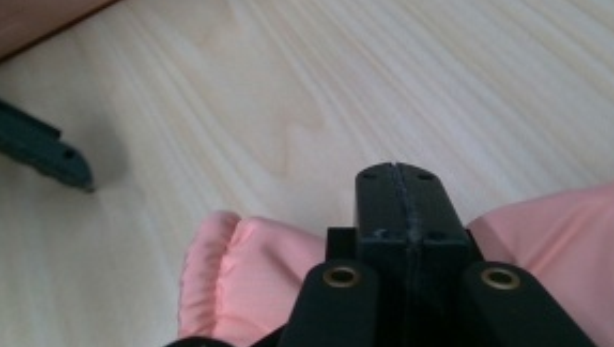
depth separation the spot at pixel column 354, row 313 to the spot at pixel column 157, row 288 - 9 centimetres.
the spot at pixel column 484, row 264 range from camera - 8 centimetres.
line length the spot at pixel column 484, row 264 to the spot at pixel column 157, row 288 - 12 centimetres.
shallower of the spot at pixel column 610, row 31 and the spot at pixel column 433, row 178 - The spot at pixel column 433, row 178.
